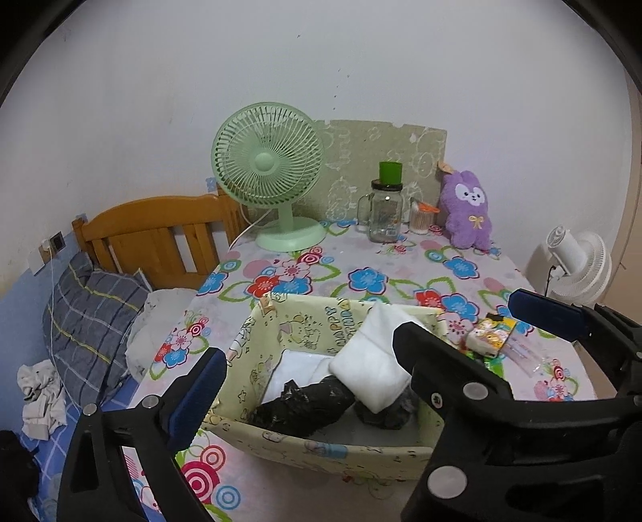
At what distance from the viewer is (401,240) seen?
580 millimetres

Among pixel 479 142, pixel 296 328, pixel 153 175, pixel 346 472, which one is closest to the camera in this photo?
pixel 346 472

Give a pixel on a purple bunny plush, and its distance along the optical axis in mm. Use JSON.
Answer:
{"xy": [468, 209], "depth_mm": 518}

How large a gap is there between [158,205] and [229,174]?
441 millimetres

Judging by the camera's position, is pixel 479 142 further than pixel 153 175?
No

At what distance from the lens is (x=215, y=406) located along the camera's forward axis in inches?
6.42

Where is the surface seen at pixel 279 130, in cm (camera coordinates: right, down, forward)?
(-7.8, -26.1, 37.0)

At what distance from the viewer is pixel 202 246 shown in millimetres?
742

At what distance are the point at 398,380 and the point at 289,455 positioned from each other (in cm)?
11.1

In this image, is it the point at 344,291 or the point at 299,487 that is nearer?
the point at 299,487

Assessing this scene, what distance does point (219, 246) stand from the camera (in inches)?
30.06

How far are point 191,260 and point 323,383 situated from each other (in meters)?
0.76

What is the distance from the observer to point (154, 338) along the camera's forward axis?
42.7 centimetres

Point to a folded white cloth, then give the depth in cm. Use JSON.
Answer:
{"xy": [371, 361], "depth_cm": 21.2}

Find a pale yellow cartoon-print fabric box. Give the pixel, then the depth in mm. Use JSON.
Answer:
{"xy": [321, 446], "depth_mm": 133}

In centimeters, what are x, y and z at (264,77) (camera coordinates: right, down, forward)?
(-15.4, -52.8, 46.6)

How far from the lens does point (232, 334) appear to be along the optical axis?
1.146 feet

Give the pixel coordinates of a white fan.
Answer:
[578,265]

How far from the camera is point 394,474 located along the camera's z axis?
156 millimetres

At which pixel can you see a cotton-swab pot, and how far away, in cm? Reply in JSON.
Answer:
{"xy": [421, 219], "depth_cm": 58.8}

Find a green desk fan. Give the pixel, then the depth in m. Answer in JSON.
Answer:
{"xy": [269, 169], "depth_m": 0.403}

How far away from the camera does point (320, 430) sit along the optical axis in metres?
0.22

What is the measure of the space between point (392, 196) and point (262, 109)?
0.33 metres
